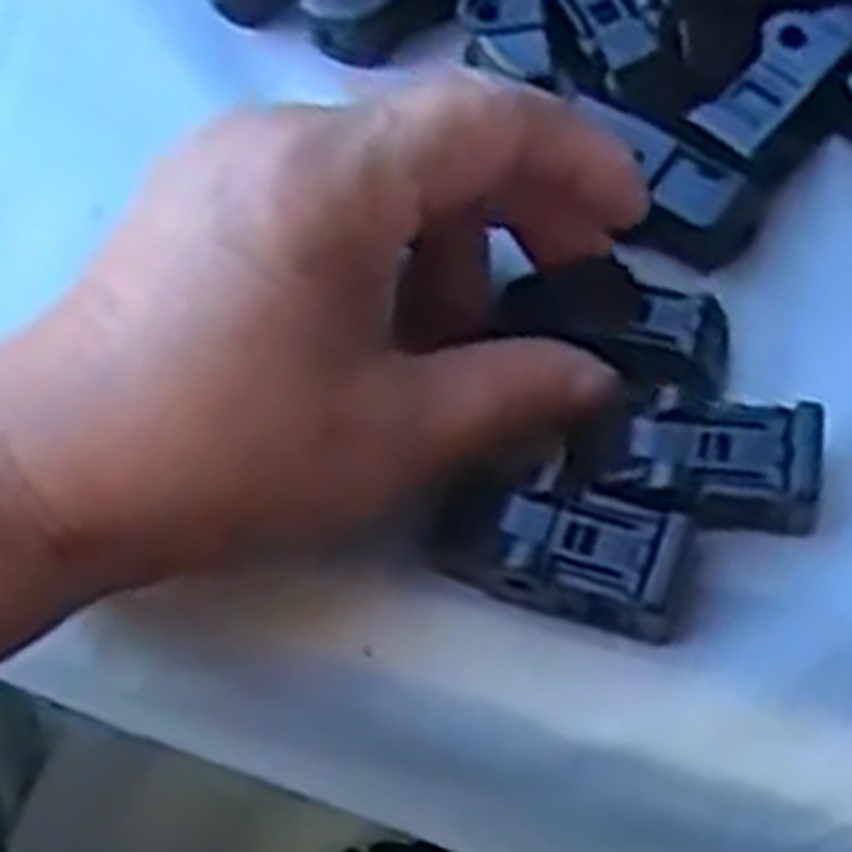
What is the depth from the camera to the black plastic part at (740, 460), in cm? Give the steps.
Edge pixels: (633, 451), (824, 451)
Real size across the view ≈ 3.7 cm
Apparent size = 824 − 633 = 191 px
Focal length ≈ 1740 px
Distance from the camera = focal length × real size ÷ apparent size = 1740 × 3.7 ÷ 191 = 33.7 cm
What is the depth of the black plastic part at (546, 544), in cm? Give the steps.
Edge pixels: (438, 509), (688, 588)
Real size across the view ≈ 5.0 cm
Apparent size = √((688 − 438)² + (588 − 509)²) = 262 px
Distance from the camera = focal length × real size ÷ apparent size = 1740 × 5.0 ÷ 262 = 33.2 cm
